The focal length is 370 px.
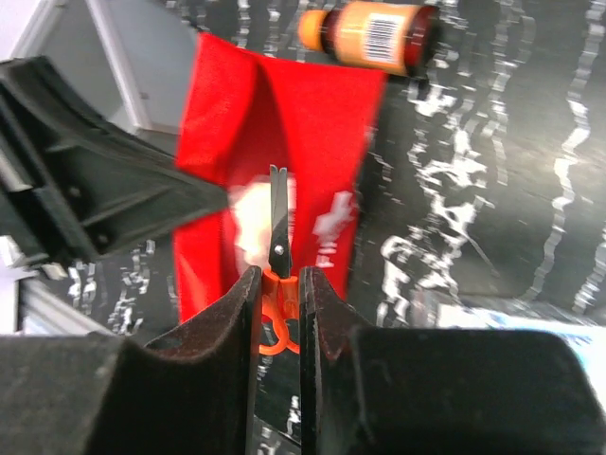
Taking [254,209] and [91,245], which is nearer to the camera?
[91,245]

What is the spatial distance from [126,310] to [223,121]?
37.7 centimetres

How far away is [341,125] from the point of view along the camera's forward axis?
0.202m

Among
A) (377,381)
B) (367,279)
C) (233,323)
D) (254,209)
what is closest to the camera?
(377,381)

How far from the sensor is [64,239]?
7.53 inches

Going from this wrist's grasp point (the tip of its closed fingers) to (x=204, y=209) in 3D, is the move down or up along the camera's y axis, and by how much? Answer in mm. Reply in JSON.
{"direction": "up", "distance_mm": 29}

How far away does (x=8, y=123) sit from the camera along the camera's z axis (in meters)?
0.161

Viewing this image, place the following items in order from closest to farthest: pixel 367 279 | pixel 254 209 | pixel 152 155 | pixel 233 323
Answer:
pixel 233 323 < pixel 152 155 < pixel 254 209 < pixel 367 279

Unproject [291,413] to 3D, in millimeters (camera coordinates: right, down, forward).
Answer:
(-12, 174, 353)

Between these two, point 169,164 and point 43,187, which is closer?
point 43,187

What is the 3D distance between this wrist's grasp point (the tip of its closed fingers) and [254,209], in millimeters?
89

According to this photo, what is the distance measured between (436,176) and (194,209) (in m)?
0.172

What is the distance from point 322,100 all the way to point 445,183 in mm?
120

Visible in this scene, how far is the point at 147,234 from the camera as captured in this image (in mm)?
211

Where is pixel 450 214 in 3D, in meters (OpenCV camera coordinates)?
(0.106, -0.012, 0.268)

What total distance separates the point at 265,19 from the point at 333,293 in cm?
31.4

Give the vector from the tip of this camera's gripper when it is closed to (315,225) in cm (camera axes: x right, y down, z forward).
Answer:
(1.5, -2.0, 6.4)

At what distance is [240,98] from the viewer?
7.33 inches

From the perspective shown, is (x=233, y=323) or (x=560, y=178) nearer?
(x=233, y=323)

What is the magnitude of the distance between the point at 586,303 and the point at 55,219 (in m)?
0.308

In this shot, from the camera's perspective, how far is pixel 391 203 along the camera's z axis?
289 millimetres

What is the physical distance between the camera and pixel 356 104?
206 mm

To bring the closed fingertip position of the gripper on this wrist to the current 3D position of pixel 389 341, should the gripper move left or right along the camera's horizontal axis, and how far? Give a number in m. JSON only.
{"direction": "right", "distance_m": 0.016}

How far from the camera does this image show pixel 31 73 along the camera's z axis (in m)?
0.169

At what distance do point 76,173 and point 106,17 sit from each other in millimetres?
159

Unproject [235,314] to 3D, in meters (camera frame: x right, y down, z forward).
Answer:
(-0.017, 0.021, 0.092)

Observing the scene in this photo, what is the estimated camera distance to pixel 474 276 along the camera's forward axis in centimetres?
26.2
